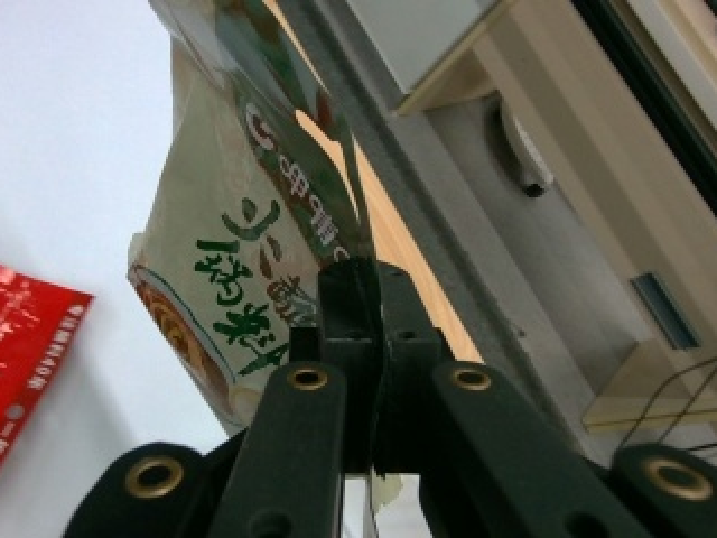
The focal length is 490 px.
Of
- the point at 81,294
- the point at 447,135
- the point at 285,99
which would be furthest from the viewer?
the point at 447,135

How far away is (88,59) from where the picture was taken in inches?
15.02

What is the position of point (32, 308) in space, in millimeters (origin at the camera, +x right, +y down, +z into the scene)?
(-200, 24, 281)

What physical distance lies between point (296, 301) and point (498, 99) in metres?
2.136

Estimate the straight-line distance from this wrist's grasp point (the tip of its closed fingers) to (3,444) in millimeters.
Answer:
242

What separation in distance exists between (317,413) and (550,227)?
6.483 feet

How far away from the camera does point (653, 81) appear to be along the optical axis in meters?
0.878

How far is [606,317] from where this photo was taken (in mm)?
1864

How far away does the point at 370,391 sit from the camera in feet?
0.265

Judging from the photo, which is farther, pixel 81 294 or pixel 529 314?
pixel 529 314

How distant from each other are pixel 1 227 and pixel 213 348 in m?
0.228

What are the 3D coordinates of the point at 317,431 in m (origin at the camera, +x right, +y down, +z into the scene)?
(-0.005, 0.020, 0.059)

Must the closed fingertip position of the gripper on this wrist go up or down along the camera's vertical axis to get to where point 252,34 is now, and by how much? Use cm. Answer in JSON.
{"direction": "up", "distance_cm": 5.5}

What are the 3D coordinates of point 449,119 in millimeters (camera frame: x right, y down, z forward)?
(327, -543, 1803)

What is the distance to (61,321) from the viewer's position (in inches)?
11.13

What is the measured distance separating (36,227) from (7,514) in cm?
17.5

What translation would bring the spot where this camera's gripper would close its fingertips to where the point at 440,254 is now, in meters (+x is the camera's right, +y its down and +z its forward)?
(0.244, -0.050, 1.381)

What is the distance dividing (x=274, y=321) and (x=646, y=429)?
156.6 centimetres

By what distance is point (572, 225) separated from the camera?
1.990 meters

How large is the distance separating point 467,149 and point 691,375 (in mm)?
969

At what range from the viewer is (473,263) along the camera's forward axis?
5.120 ft

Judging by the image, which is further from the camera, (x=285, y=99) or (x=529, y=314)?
(x=529, y=314)

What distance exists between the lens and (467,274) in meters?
1.525

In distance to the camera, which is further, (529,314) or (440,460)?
(529,314)

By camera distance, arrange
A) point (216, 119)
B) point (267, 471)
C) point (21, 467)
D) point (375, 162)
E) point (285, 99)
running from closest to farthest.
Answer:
point (267, 471) < point (285, 99) < point (216, 119) < point (21, 467) < point (375, 162)

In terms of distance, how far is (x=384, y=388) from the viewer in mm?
79

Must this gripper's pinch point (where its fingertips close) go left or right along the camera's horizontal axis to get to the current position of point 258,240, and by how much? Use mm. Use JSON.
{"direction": "left", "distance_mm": 28}
